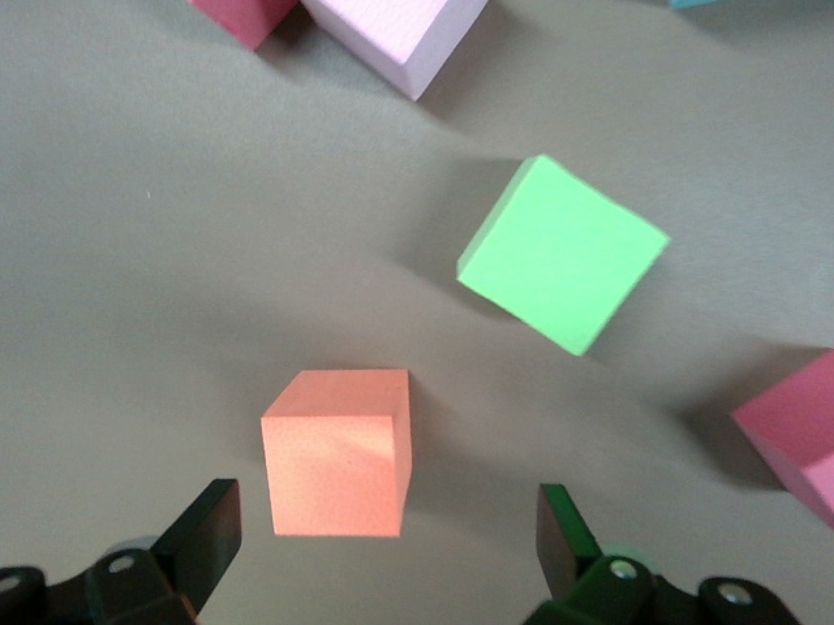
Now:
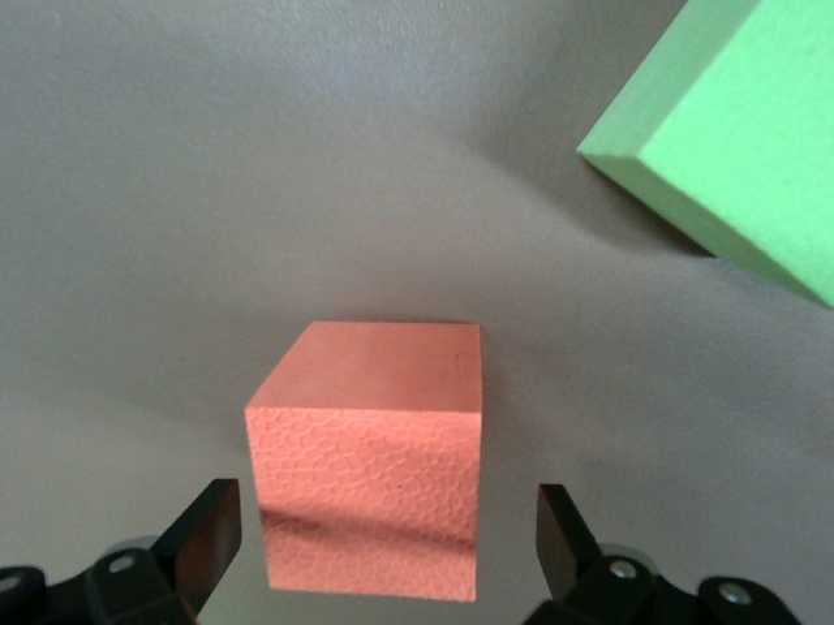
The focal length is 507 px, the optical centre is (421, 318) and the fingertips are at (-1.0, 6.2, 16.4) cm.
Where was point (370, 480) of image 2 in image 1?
[334, 459]
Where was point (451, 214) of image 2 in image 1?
[386, 300]
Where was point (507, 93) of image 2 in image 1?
[414, 229]
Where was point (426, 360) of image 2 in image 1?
[369, 390]
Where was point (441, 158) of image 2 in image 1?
[378, 267]
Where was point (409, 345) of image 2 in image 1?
[360, 382]
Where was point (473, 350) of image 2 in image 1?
[400, 385]
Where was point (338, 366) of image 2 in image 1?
[315, 394]
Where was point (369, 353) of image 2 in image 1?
[334, 387]
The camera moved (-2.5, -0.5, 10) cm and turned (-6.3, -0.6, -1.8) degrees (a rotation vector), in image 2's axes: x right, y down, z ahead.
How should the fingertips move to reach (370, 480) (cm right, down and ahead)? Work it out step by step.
Match in image 1: (334, 459)
Lens distortion: small
With the camera's turn undone = (334, 459) rotated by (6.3, 0.6, 1.8) degrees = (338, 398)
Shift in y = 398 − 480 = -82 px
Pixels from centre = 398 − 318 = 80 px
Depth = (focal length × move down − pixels from centre × move ahead) / shift = (507 × (-0.5) − 80 × 10) / (-82) = (-253.5 − 800) / (-82) = -1053.5 / (-82) = 12.8 cm
Right of the camera = (x − centre x) × depth / focal length = (370 − 421) × 12.8 / 507 = -1.3 cm
Down from the camera = (y − centre y) × depth / focal length = (480 − 318) × 12.8 / 507 = 4.1 cm
Offset = (right, down, depth) − fingertips = (-1.3, 4.1, 12.8) − (-1.0, 6.2, 16.4) = (-0.3, -2.1, -3.6) cm
Between the fingers? no
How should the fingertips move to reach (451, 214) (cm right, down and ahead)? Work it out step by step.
Match in image 1: (386, 300)
Lens distortion: small
With the camera's turn undone = (386, 300) rotated by (6.3, 0.6, 1.8) degrees = (392, 243)
Shift in x = 392 − 451 = -59 px
Pixels from centre = 392 − 421 = -29 px
Depth = (focal length × move right − pixels from centre × move ahead) / shift = (507 × (-2.5) − (-29) × 10) / (-59) = (-1267.5 − (-290)) / (-59) = -977.5 / (-59) = 16.6 cm
Right of the camera = (x − centre x) × depth / focal length = (451 − 421) × 16.6 / 507 = 1.0 cm
Down from the camera = (y − centre y) × depth / focal length = (214 − 318) × 16.6 / 507 = -3.4 cm
Offset = (right, down, depth) − fingertips = (1.0, -3.4, 16.6) − (-1.0, 6.2, 16.4) = (2.0, -9.6, 0.2) cm
Between the fingers? no
